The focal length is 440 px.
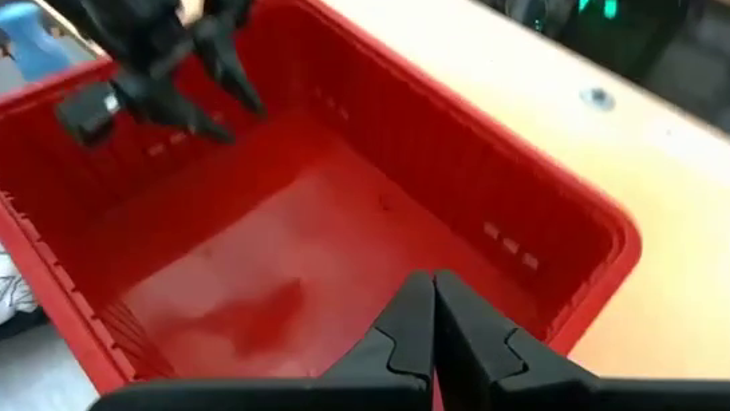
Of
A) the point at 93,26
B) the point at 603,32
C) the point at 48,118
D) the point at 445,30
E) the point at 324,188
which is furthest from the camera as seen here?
the point at 603,32

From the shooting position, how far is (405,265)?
58.7 centimetres

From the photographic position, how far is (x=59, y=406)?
0.50 metres

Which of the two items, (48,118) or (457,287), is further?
(48,118)

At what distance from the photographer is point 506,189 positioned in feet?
1.64

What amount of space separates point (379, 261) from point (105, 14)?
1.308 ft

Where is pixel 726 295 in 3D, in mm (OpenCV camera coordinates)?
(556, 138, 623)

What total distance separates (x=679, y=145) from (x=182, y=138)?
0.91 meters

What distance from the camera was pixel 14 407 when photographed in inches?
19.61

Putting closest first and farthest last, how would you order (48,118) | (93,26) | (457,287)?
(457,287)
(93,26)
(48,118)

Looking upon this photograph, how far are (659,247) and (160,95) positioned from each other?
0.73 meters

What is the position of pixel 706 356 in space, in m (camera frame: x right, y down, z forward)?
(0.471, 0.209, 0.559)

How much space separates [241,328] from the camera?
52.3 cm

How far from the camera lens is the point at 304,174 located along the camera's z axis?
2.207 ft

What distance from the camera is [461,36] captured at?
1.01 metres

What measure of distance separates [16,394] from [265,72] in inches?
19.95

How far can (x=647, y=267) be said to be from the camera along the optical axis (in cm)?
64.7

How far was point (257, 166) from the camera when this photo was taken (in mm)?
676

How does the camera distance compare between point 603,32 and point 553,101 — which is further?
point 603,32

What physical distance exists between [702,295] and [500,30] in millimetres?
729

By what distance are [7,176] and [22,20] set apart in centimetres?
18.7

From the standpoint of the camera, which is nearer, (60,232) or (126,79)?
(126,79)

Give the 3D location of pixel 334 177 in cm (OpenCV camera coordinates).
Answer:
(-4.6, -4.3, 67.5)
